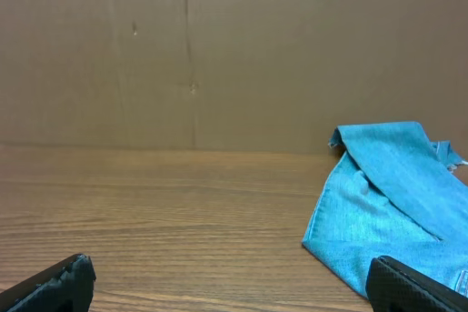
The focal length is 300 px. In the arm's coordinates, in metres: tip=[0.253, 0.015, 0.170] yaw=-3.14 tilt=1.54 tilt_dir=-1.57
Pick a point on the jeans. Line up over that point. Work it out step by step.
Jeans: pixel (415, 204)
Going straight down, the gripper lands: below the picture
Offset right in the picture ≈ 0.277 m
Offset up in the picture ≈ 0.300 m
Picture right, in the arm's axes = (cos(yaw), sin(yaw)) = (cos(-3.14), sin(-3.14)) = (-1.000, -0.002)
Picture up, in the arm's axes = (-sin(yaw), cos(yaw)) = (0.002, -1.000)
Move = offset right × picture right + offset up × picture up = 0.277 × (-1.000, -0.002) + 0.300 × (0.002, -1.000) = (-0.276, -0.301) m
New position = tip + move = (0.253, 0.015) + (-0.276, -0.301) = (-0.023, -0.286) m
Length of the move = √((-0.276)² + (-0.301)²) = 0.408 m
Lined up before the move (within 0.02 m)? 0.408 ≥ 0.02, so no
